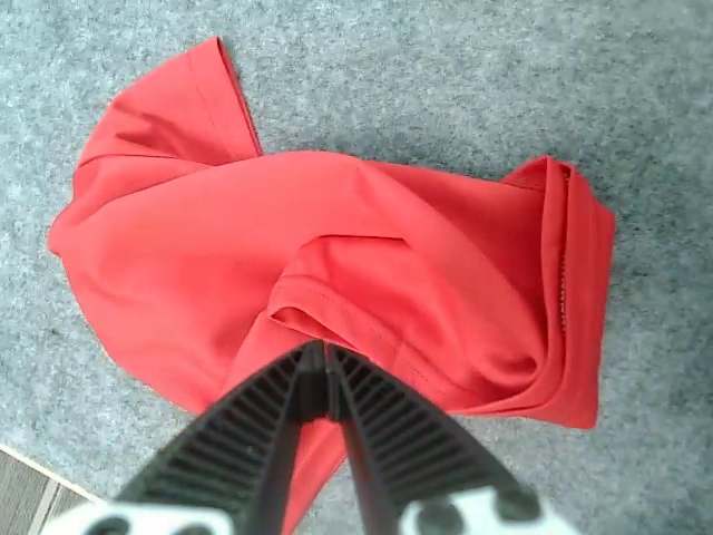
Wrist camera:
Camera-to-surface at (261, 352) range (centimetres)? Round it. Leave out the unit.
21
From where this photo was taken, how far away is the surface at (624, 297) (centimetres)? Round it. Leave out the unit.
24
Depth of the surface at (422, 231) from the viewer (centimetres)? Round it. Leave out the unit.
19
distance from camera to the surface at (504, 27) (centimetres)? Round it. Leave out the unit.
23
